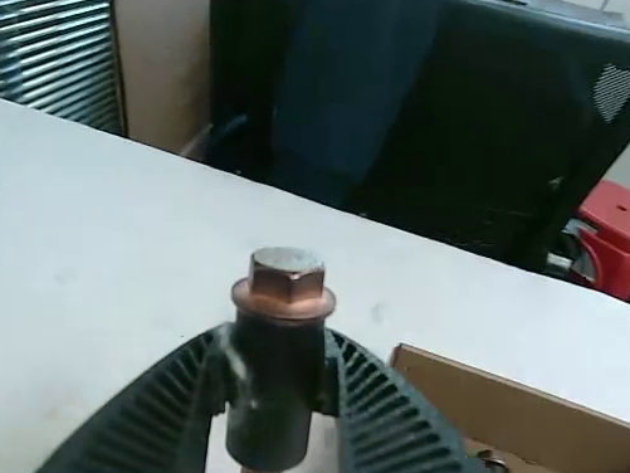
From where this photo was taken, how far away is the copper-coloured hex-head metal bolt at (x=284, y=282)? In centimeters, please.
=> about 11.6cm
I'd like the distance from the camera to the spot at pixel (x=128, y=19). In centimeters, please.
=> about 110.7cm
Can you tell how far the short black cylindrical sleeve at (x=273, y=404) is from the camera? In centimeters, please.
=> about 11.9cm
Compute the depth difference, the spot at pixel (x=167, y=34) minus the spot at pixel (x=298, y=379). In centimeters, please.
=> about 113.0cm
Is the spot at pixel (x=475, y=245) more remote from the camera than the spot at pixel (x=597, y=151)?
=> yes
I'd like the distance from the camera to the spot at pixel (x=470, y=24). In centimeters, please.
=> about 49.2cm
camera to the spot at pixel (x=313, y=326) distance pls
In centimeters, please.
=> about 11.9cm
